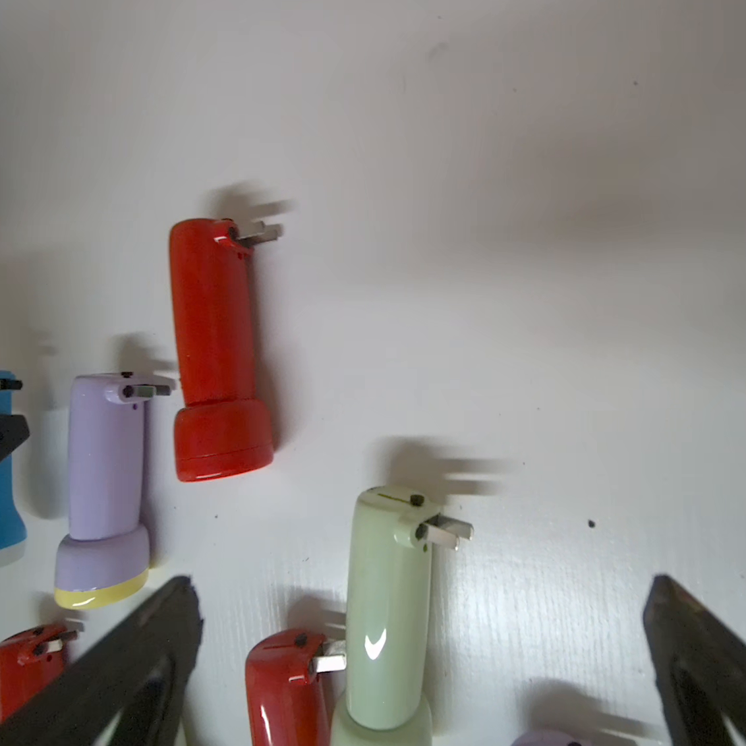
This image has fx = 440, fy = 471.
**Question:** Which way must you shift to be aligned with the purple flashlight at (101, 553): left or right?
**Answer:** I'm going with left.

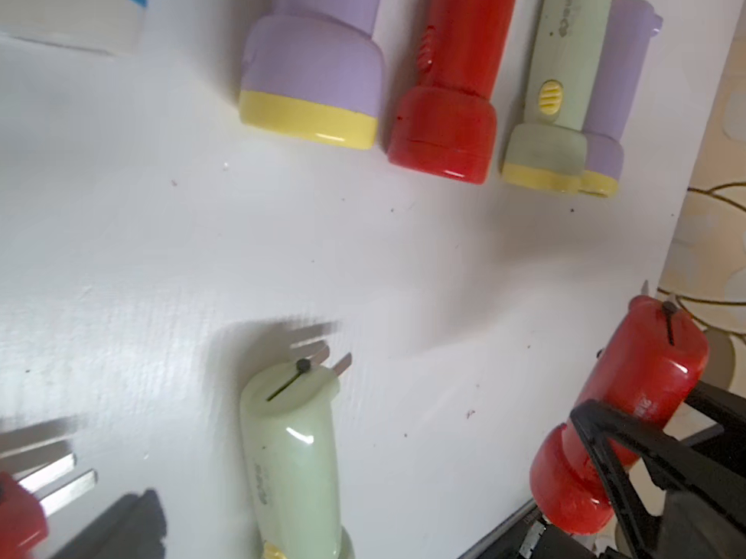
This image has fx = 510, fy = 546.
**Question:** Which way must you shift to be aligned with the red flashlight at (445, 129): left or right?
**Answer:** I'm going with right.

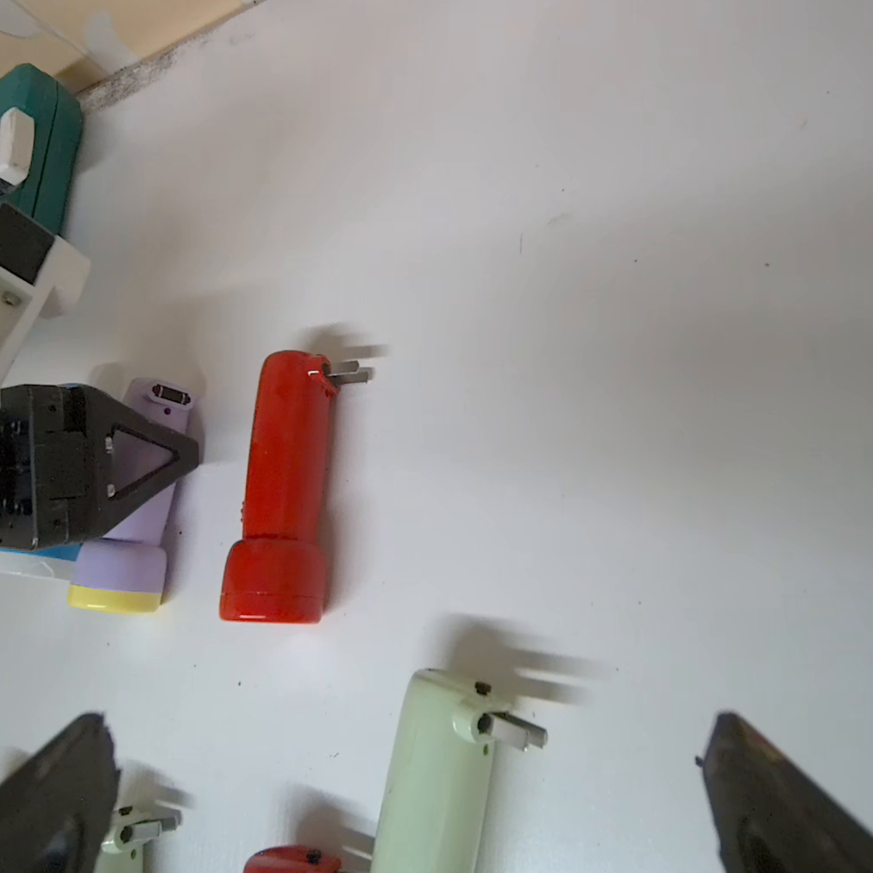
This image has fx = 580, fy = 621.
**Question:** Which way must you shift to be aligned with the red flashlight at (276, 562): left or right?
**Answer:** I'm going with left.

